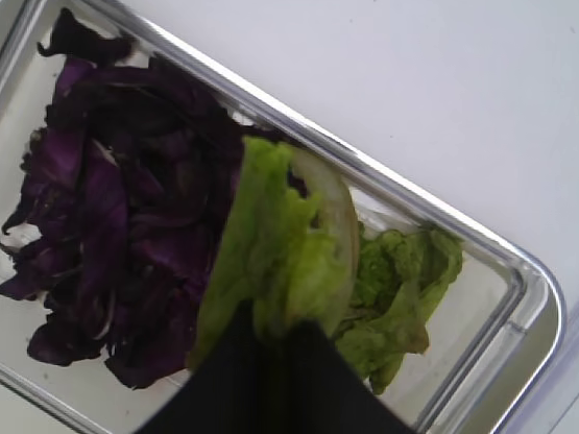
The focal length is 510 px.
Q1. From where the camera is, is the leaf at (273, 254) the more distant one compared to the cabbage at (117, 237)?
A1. No.

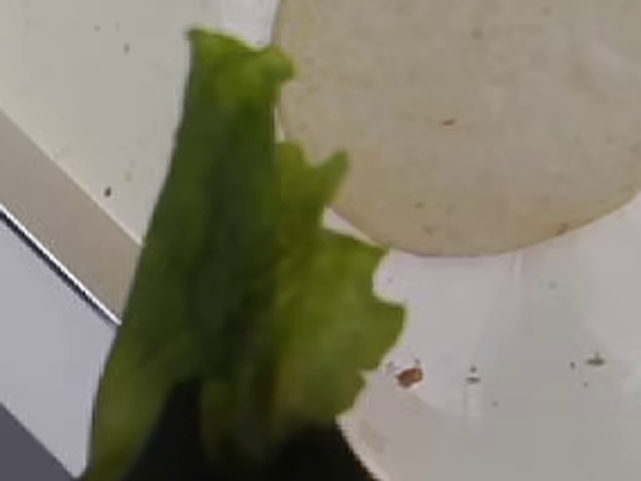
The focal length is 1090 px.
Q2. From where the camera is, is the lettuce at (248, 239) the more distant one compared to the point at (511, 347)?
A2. No.

